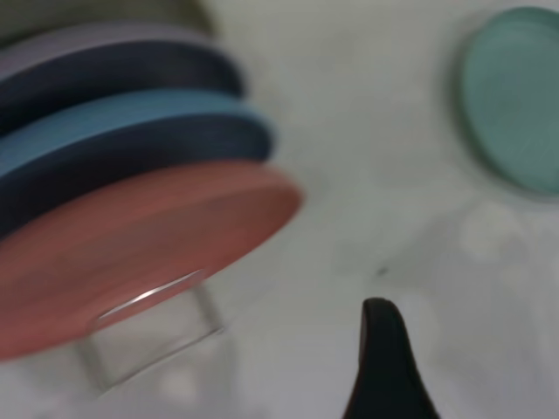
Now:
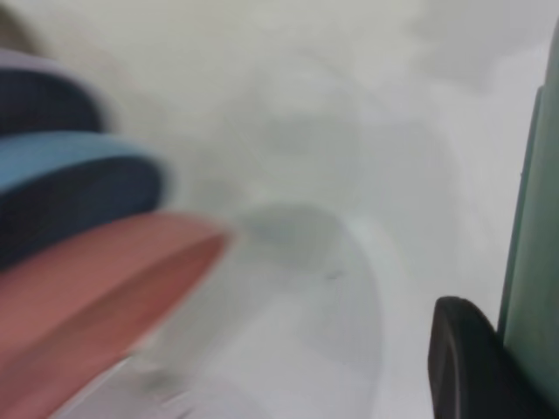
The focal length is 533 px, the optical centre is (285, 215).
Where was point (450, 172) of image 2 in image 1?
[510, 212]
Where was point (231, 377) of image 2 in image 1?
[272, 333]
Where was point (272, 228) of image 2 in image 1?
[335, 221]
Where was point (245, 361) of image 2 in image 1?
[286, 324]
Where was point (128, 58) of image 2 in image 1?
[250, 57]
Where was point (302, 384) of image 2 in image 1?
[330, 357]
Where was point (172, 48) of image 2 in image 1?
[286, 56]
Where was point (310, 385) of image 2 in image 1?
[336, 360]
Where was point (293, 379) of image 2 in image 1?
[323, 350]
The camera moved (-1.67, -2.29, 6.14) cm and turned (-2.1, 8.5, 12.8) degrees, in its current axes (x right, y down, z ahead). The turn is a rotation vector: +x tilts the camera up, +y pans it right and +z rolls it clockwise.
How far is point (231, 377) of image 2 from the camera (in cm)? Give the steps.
Same point in image 1: (272, 333)
Lens distortion: small
Corrected for the turn = (272, 333) rotated by (2.1, -8.5, -12.8) degrees = (218, 323)
Disparity in y = 323 - 377 = -54 px
Pixels from centre = 323 - 215 = 108 px
Depth = (focal length · move down - pixels from centre · move ahead) / disparity = (533 · (-2.29) - 108 · 6.14) / (-54) = (-1220.57 - 663.12) / (-54) = -1883.69 / (-54) = 34.9 cm
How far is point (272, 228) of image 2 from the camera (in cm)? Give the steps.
Same point in image 1: (335, 221)
Lens distortion: small
Corrected for the turn = (335, 221) rotated by (2.1, -8.5, -12.8) degrees = (254, 199)
Disparity in y = 199 - 228 = -29 px
Pixels from centre = 199 - 215 = -16 px
Depth = (focal length · move down - pixels from centre · move ahead) / disparity = (533 · (-2.29) - (-16) · 6.14) / (-29) = (-1220.57 - (-98.24)) / (-29) = -1122.33 / (-29) = 38.7 cm
